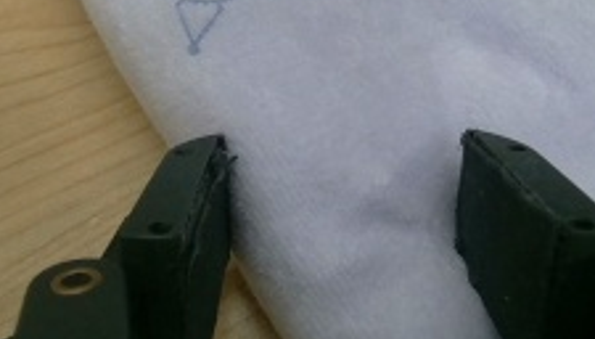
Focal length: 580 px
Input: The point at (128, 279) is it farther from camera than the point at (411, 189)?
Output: No.
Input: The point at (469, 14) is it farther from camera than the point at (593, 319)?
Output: Yes.
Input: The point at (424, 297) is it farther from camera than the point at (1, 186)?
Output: No.
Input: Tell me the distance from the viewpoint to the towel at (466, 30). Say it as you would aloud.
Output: Four inches.
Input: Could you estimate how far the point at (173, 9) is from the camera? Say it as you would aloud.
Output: Four inches.
